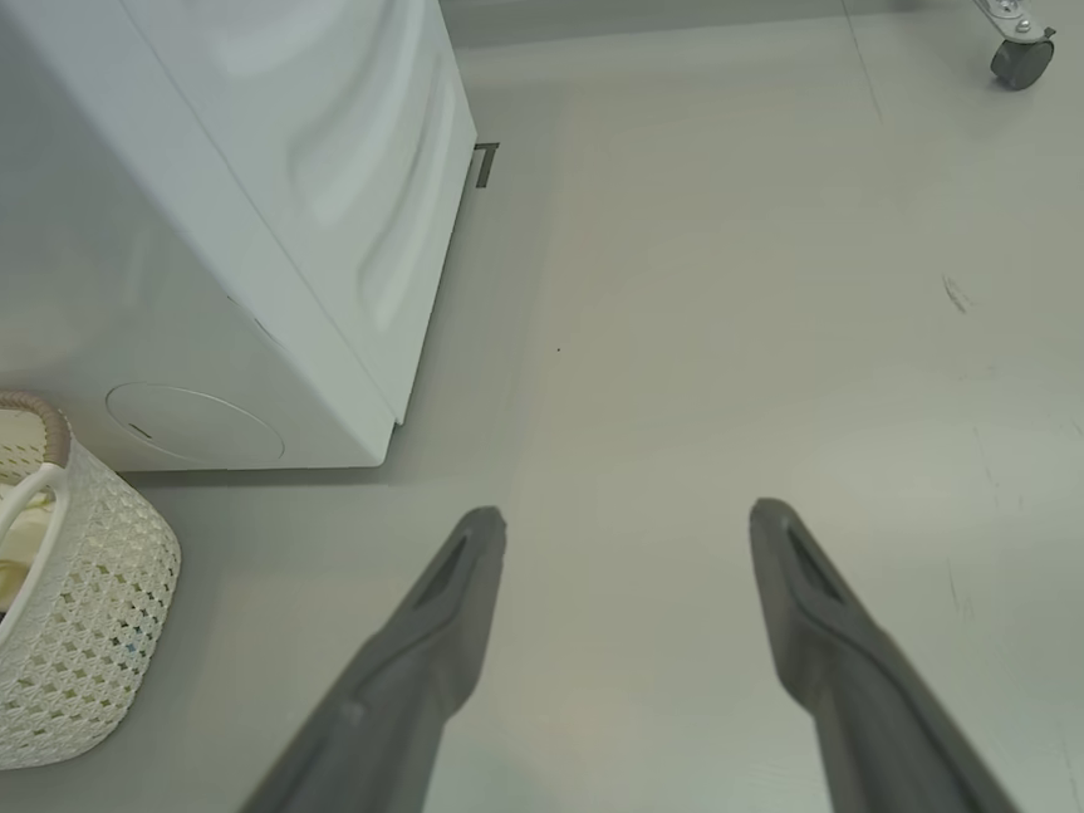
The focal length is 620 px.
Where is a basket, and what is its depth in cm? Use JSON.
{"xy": [23, 699], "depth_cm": 32.9}
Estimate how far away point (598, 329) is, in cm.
55.4
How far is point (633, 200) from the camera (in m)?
0.641
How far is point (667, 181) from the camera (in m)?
0.652
